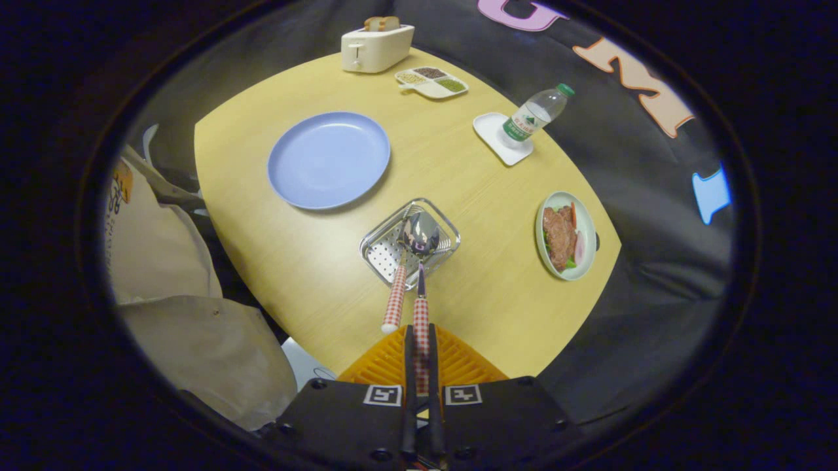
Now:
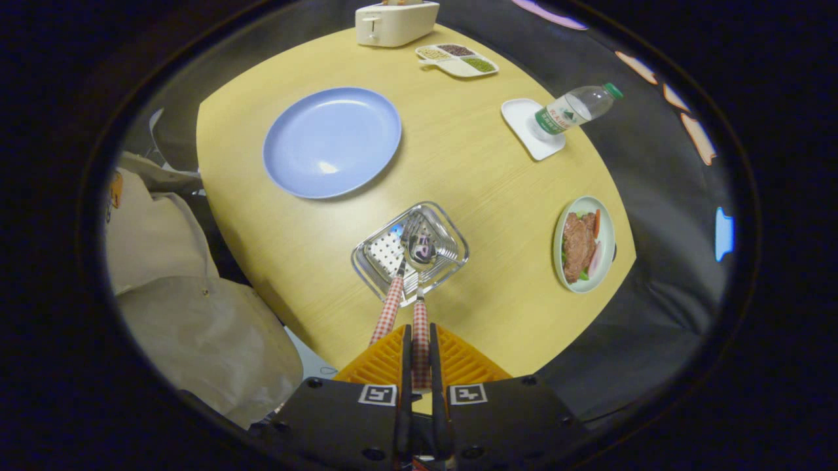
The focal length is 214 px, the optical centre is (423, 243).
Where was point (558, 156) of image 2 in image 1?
[528, 160]
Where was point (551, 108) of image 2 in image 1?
[515, 117]
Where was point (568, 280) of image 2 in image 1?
[557, 268]
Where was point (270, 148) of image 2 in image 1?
[273, 166]
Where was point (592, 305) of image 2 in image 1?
[586, 293]
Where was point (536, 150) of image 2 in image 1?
[507, 157]
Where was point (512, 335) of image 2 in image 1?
[514, 329]
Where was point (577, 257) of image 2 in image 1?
[560, 246]
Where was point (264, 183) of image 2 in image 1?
[267, 200]
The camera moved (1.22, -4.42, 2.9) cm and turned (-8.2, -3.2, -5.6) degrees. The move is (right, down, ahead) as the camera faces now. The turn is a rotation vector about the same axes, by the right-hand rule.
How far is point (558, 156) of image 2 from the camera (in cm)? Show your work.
Match in image 1: (528, 160)
Lens distortion: too large to triangulate
Estimated depth ≈ 33.5 cm
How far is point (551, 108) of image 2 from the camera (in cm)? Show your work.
Match in image 1: (515, 117)
Lens distortion: too large to triangulate
Estimated depth ≈ 23.9 cm
